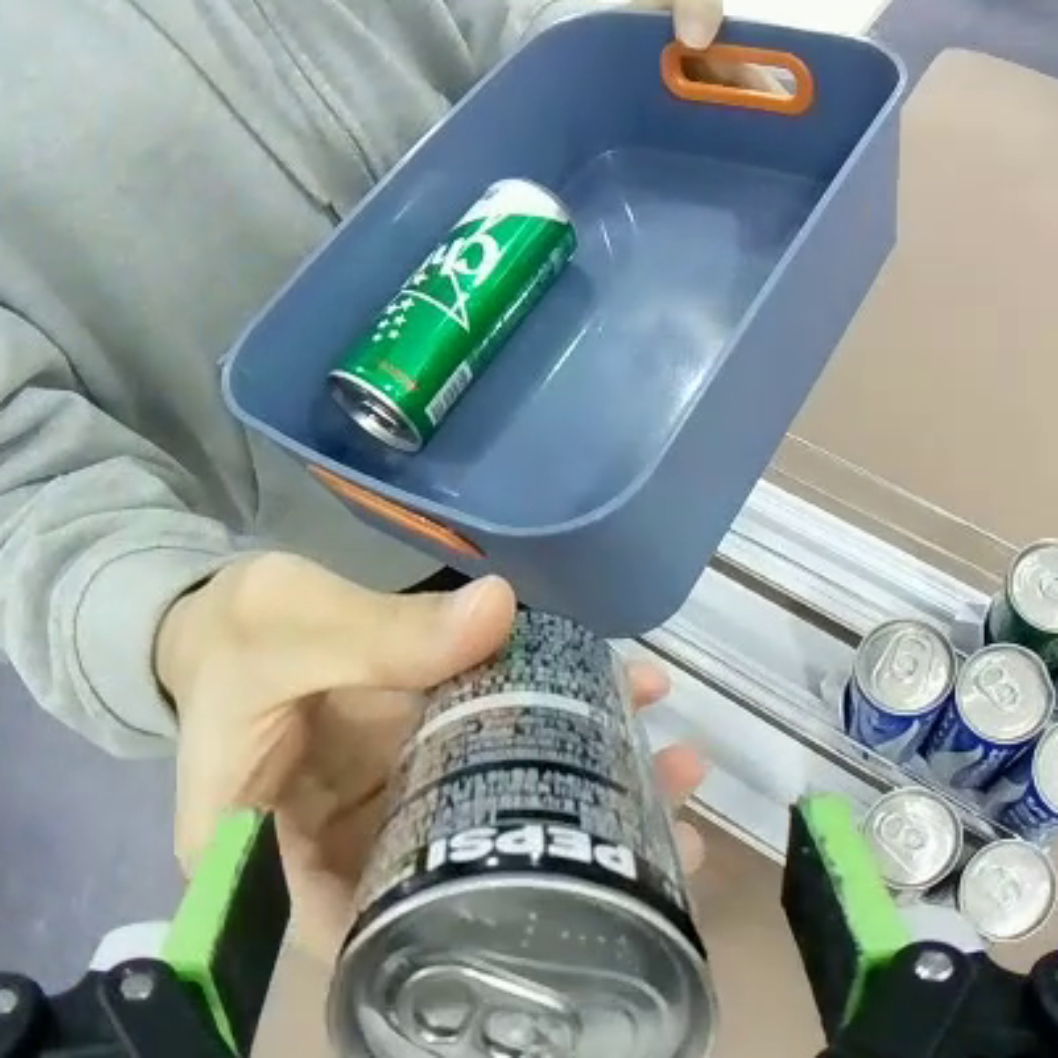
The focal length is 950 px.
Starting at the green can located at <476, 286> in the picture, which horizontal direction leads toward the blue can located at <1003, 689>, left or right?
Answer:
Right
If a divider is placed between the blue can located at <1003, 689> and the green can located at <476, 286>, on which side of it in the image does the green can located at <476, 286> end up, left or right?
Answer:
Left
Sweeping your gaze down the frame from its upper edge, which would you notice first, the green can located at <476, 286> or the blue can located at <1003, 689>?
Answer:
The green can
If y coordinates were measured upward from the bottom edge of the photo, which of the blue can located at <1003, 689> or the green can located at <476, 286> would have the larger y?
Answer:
The green can
